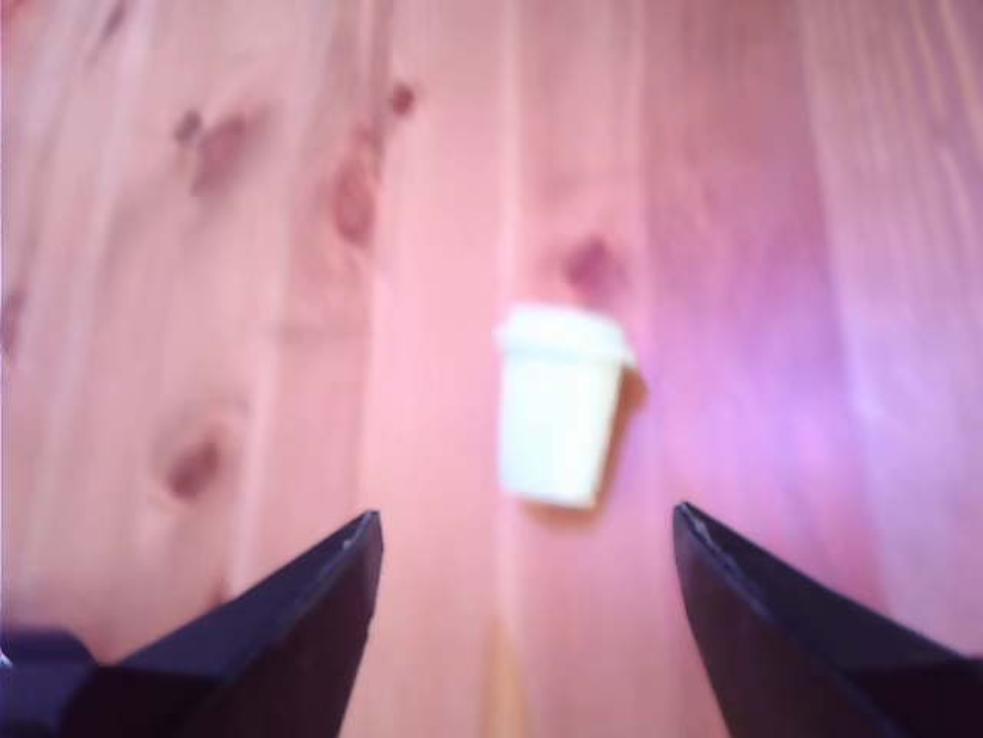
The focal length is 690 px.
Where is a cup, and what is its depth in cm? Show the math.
Pixel: (564, 354)
Edges: (540, 502), (572, 308)
Size in the image = √((572 - 540)² + (502 - 308)²) = 197 px
Actual size ≈ 5.6 cm
Depth = focal length × actual size / size in the image = 690 × 5.6 / 197 = 19.6 cm
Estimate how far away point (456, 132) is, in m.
0.239
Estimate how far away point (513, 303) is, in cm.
21.0
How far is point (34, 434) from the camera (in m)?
0.281
